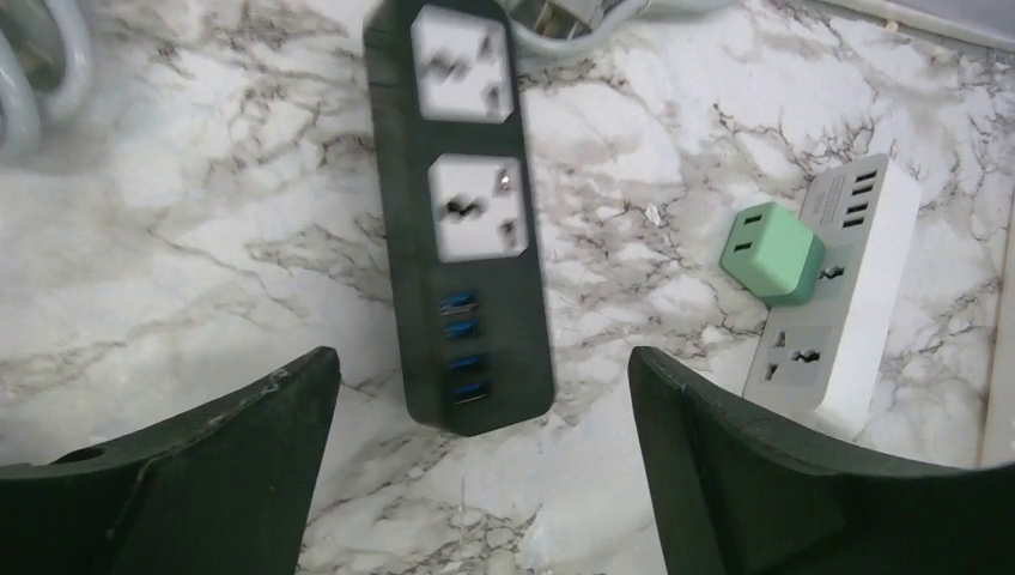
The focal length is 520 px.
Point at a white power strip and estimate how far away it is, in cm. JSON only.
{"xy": [812, 377], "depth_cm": 25.6}
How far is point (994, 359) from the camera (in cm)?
39.4
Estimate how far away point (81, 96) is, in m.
0.160
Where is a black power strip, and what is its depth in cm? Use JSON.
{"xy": [449, 132], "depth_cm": 17.5}
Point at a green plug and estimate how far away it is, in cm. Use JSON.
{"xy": [773, 252], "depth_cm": 27.0}
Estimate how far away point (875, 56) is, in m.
0.368
